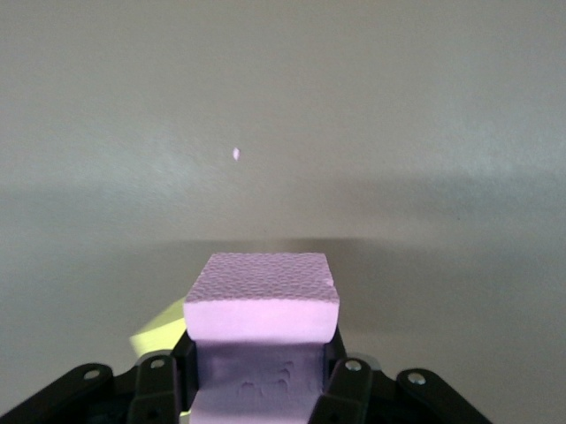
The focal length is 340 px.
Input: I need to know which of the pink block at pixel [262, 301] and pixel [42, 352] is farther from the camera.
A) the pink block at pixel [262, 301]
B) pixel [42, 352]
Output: B
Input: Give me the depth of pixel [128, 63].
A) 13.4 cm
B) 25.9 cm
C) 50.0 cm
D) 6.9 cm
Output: B
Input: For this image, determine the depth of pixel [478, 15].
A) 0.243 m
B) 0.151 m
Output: A
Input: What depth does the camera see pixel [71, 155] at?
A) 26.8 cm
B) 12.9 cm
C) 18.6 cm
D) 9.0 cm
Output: A
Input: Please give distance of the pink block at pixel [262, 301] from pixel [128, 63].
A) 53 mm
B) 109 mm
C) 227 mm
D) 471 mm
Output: C
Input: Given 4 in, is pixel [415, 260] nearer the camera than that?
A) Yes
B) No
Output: B
